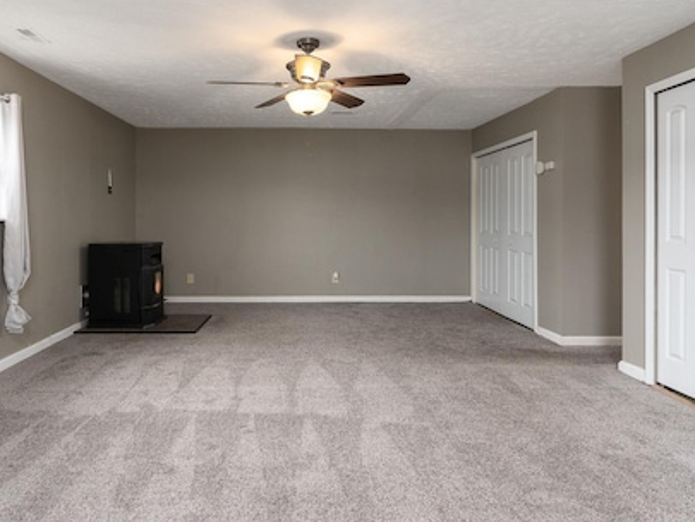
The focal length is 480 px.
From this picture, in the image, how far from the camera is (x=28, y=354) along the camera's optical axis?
3.88 meters

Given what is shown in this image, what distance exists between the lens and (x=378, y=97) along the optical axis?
486 cm

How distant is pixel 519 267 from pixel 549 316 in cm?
86

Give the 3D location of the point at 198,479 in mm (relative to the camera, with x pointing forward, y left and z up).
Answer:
(2154, 666, -956)

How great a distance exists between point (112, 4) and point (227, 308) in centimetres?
431

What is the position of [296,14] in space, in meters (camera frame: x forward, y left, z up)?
(2.77, 0.31, 1.49)

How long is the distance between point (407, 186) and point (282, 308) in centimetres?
246

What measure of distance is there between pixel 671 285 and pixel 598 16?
1.86 metres

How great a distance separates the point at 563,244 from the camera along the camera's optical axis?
15.3 ft

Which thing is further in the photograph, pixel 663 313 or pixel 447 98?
pixel 447 98

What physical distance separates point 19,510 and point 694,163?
160 inches

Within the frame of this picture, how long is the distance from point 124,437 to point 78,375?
1.27m

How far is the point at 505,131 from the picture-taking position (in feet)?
19.0

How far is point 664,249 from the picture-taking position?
352 cm

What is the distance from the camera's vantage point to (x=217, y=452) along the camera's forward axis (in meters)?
2.41

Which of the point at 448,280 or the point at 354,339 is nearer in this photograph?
the point at 354,339

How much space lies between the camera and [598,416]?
3043mm

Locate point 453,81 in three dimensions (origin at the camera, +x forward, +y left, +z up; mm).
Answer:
(4356, -961, 1651)

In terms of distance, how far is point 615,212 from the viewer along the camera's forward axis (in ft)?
15.3

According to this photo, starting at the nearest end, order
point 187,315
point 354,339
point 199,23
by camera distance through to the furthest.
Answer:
point 199,23 < point 354,339 < point 187,315

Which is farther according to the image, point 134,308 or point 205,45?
point 134,308

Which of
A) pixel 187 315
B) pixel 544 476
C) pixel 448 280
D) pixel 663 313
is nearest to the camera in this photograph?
pixel 544 476

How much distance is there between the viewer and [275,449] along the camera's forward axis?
2.48m
